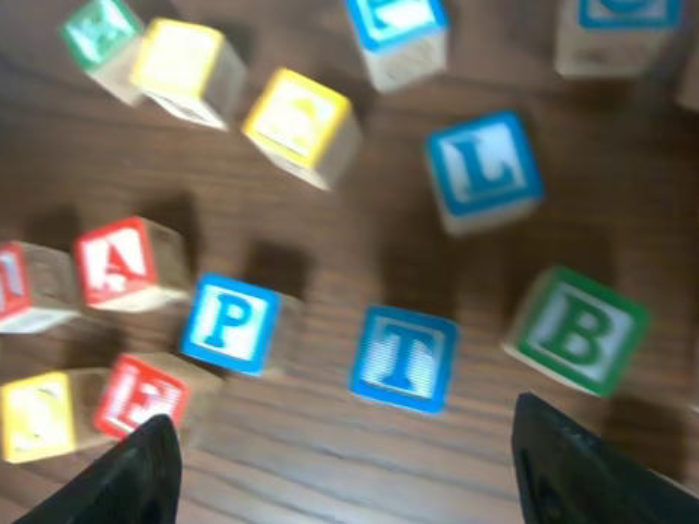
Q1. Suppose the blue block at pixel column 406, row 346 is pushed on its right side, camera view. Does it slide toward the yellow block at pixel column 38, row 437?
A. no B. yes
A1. B.

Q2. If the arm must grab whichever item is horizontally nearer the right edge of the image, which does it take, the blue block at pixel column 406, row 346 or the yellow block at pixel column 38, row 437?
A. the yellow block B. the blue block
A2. B.

